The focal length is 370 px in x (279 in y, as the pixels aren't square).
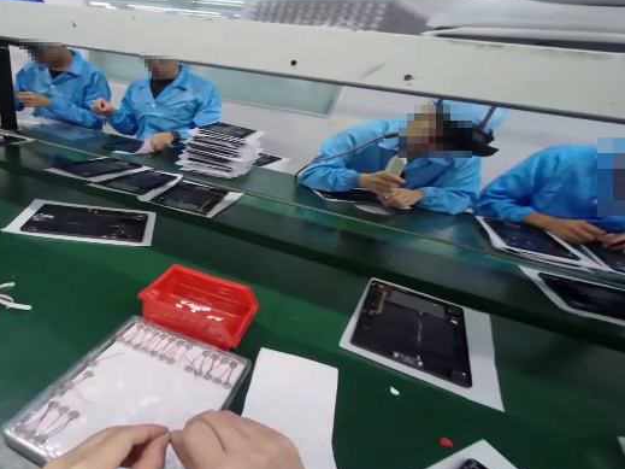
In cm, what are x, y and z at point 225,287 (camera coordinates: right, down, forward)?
(-12.4, 10.1, 52.3)

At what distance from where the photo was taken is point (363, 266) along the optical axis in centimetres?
88.1

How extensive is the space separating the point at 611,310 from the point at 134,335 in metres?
0.978

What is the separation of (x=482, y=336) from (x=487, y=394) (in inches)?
6.26

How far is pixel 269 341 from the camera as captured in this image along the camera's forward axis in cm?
50.4

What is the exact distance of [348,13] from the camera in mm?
389

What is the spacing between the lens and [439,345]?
0.659m

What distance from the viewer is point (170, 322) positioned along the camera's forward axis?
1.464ft

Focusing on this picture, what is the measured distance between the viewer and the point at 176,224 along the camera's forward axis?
0.792m

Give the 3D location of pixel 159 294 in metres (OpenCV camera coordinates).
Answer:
(-0.223, 0.119, 0.513)

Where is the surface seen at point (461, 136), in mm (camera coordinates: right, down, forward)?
(375, -353, 1225)

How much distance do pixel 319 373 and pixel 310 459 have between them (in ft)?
0.400

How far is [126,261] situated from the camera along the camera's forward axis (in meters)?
0.604

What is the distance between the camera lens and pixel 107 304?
48.6cm

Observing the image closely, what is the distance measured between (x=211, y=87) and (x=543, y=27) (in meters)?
1.425

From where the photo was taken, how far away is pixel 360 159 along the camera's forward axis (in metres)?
1.371

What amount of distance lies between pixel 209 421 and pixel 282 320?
325 mm
